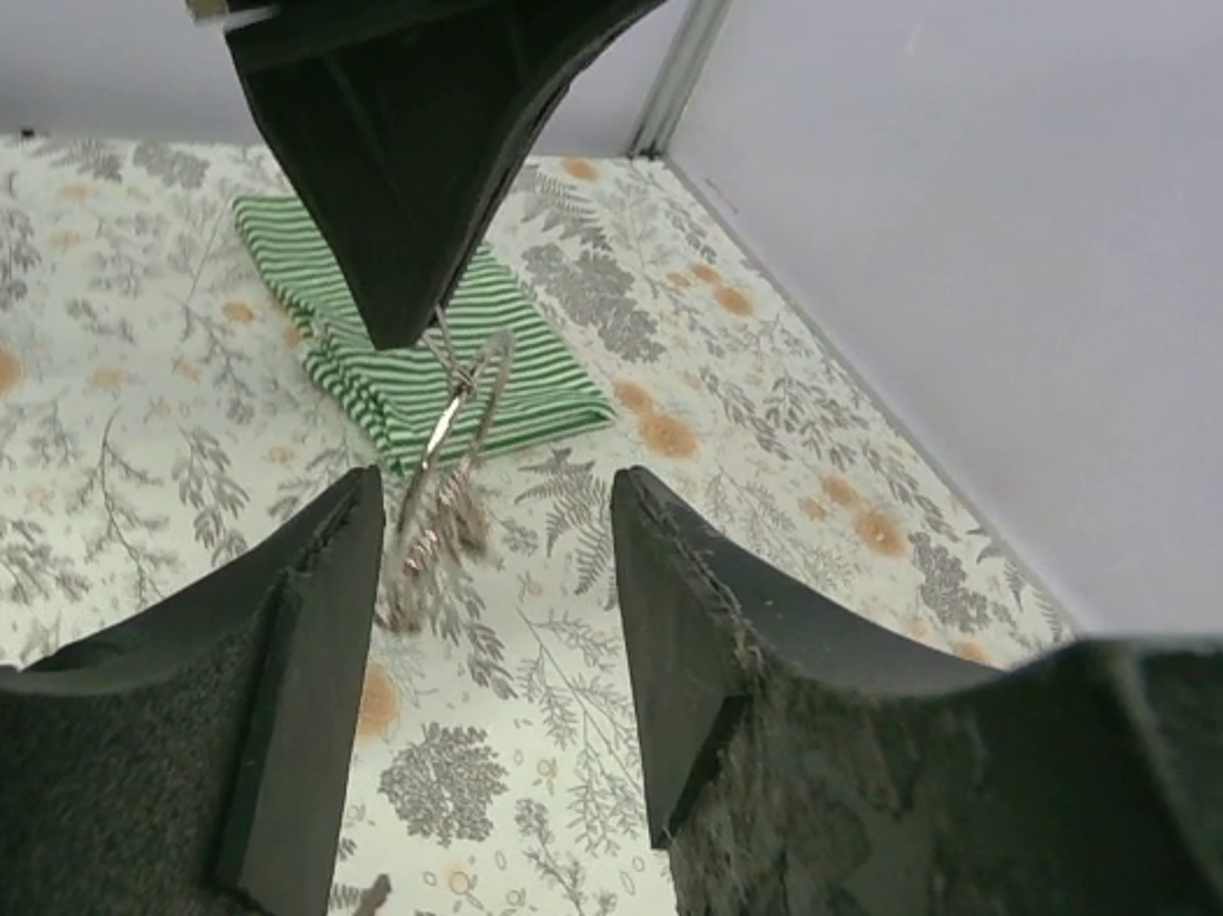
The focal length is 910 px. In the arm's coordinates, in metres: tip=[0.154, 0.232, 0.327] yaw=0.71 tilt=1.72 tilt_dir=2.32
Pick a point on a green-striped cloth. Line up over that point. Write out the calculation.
Green-striped cloth: pixel (394, 391)
Going straight down, the gripper lands: below the picture
Error right in the picture ≈ 0.012 m
Error up in the picture ≈ 0.331 m
Picture right, in the arm's axes = (cos(yaw), sin(yaw)) = (cos(0.71), sin(0.71)) = (0.758, 0.652)
Picture up, in the arm's axes = (-sin(yaw), cos(yaw)) = (-0.652, 0.758)
Move = error right × picture right + error up × picture up = 0.012 × (0.758, 0.652) + 0.331 × (-0.652, 0.758) = (-0.207, 0.259) m
Goal = tip + move = (0.154, 0.232) + (-0.207, 0.259) = (-0.053, 0.491) m
Distance to move = √((-0.207)² + 0.259²) = 0.332 m
Lined up before moving (within 0.02 m)? 0.332 ≥ 0.02, so no
